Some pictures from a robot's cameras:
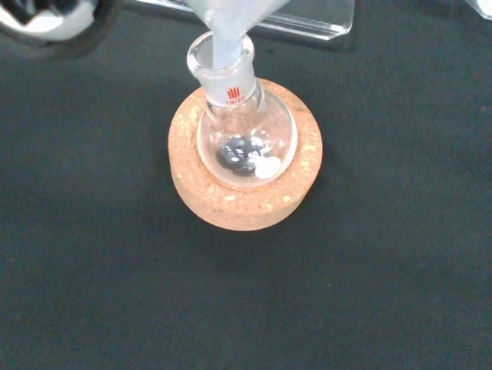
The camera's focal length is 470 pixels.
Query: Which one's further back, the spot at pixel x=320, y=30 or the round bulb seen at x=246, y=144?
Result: The spot at pixel x=320, y=30.
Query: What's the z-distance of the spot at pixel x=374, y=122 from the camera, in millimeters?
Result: 282 mm.
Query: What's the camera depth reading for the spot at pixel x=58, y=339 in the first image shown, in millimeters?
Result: 220 mm.
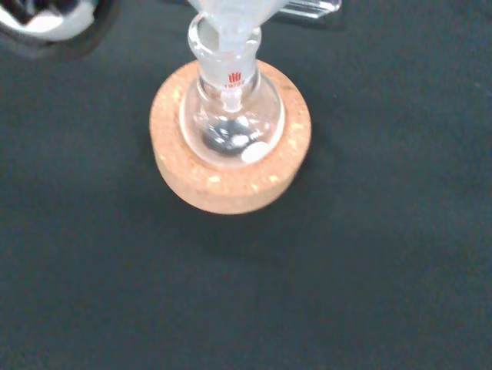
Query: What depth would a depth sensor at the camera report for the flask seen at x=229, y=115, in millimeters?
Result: 204 mm.
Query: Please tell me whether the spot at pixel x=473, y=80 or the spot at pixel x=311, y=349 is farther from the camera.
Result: The spot at pixel x=473, y=80.
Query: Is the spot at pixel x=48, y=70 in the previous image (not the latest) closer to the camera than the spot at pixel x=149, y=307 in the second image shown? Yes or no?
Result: No.
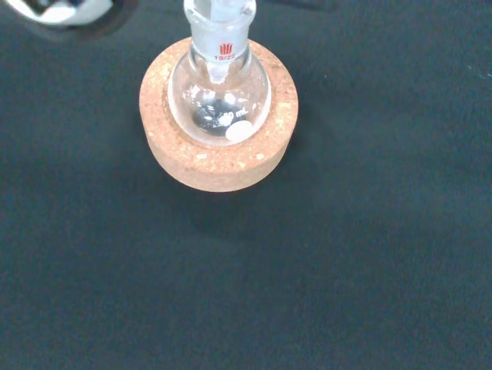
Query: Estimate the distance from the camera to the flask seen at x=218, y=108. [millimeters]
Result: 214 mm.
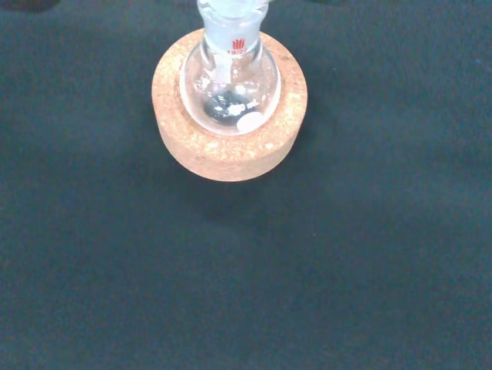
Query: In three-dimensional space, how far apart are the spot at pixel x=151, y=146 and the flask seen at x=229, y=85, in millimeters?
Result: 64 mm.
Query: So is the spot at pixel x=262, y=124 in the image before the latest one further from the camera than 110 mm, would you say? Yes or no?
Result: Yes.
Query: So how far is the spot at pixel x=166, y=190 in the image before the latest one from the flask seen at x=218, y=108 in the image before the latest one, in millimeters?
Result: 56 mm.
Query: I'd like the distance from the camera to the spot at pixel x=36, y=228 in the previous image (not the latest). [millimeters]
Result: 231 mm.
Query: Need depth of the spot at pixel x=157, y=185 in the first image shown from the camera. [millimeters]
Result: 253 mm.
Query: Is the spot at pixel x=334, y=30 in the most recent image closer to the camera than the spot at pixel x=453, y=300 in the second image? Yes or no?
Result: No.
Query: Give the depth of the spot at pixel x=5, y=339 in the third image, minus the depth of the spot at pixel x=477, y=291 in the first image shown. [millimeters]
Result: -37 mm.
